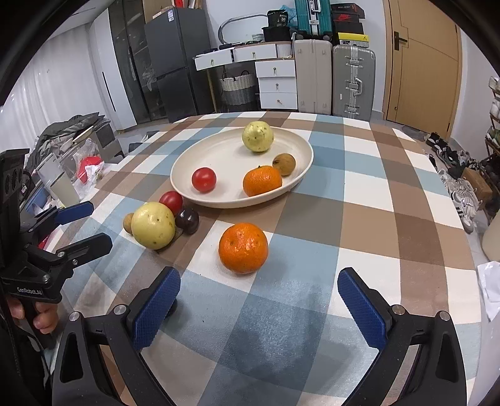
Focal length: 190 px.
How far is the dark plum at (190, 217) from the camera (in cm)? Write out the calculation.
Physical span: about 2.7 cm
Opposite edges: (180, 229), (196, 211)
Span in the image = sqrt((196 - 180)^2 + (229 - 211)^2) = 24 px
Distance from the camera = focal length * physical span / span in the image = 190 * 2.7 / 24 = 21.4 cm
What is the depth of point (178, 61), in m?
1.51
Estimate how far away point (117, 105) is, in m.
2.38
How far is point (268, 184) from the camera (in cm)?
20.8
